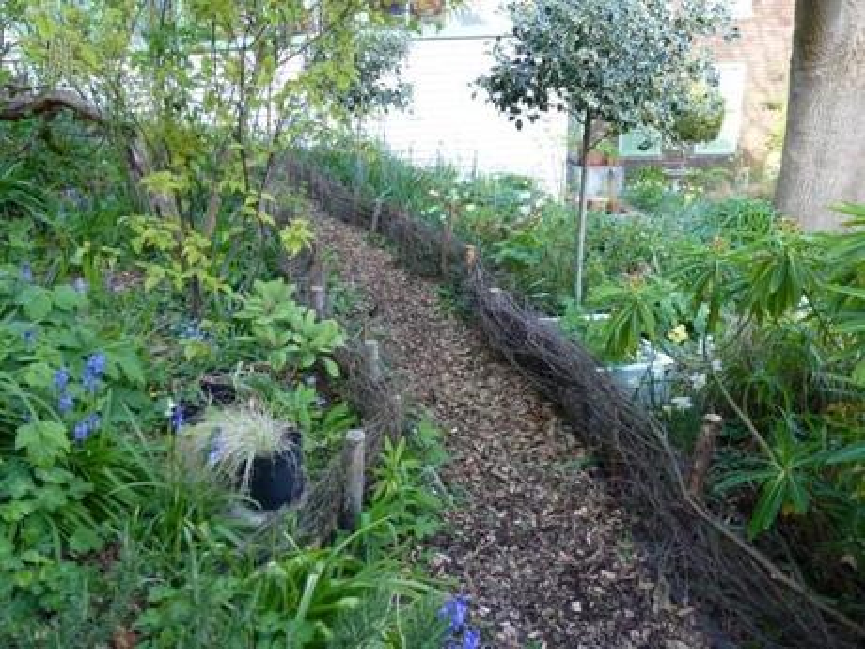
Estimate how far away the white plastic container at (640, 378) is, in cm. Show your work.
Endpoints: (609, 365), (661, 405)
Physical size ≈ 30.0 cm
Size in the image = √((661 - 609)² + (405 - 365)²) = 66 px
Focal length ≈ 820 px
Distance from the camera = focal length · physical size / size in the image = 820 · 30.0 / 66 = 372.7 cm
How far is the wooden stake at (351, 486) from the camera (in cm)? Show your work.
Endpoints: (355, 428), (351, 530)
Physical size ≈ 33.3 cm
Size in the image = √((355 - 351)² + (530 - 428)²) = 102 px
Distance from the camera = focal length · physical size / size in the image = 820 · 33.3 / 102 = 267.7 cm
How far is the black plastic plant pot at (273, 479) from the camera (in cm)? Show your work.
Endpoints: (276, 454), (276, 510)
Physical size ≈ 18.5 cm
Size in the image = 510 - 454 = 56 px
Distance from the camera = focal length · physical size / size in the image = 820 · 18.5 / 56 = 270.9 cm
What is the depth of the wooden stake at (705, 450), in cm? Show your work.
Endpoints: (714, 413), (691, 494)
Physical size ≈ 28.7 cm
Size in the image = √((714 - 691)² + (494 - 413)²) = 84 px
Distance from the camera = focal length · physical size / size in the image = 820 · 28.7 / 84 = 280.2 cm
